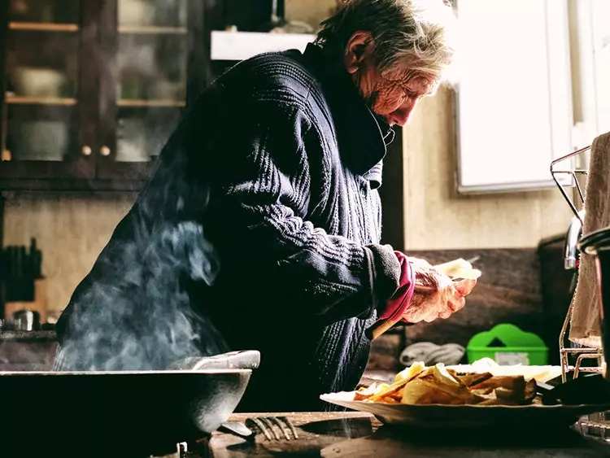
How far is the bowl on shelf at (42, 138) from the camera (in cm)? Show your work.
Endpoints: (15, 140), (68, 140)
Real span ≈ 24.7 cm
Apparent span = 68 - 15 = 53 px
Focal length ≈ 680 px
Distance = focal length · real span / apparent span = 680 · 24.7 / 53 = 316.9 cm
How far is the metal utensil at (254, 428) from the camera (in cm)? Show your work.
Endpoints: (221, 428), (296, 428)
Real span ≈ 9.3 cm
Apparent span = 296 - 221 = 75 px
Distance = focal length · real span / apparent span = 680 · 9.3 / 75 = 84.3 cm
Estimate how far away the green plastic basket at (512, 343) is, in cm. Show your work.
Endpoints: (465, 349), (548, 349)
Real span ≈ 33.7 cm
Apparent span = 548 - 465 = 83 px
Distance = focal length · real span / apparent span = 680 · 33.7 / 83 = 276.1 cm
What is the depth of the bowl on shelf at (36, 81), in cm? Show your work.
Endpoints: (12, 77), (65, 81)
Real span ≈ 25.2 cm
Apparent span = √((65 - 12)² + (81 - 77)²) = 53 px
Distance = focal length · real span / apparent span = 680 · 25.2 / 53 = 323.3 cm
